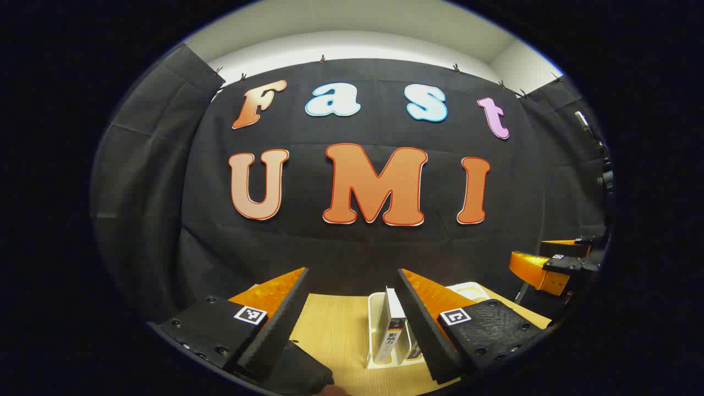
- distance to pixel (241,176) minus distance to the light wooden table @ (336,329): 181 millimeters
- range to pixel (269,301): 84 millimeters
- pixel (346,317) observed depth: 514 millimeters
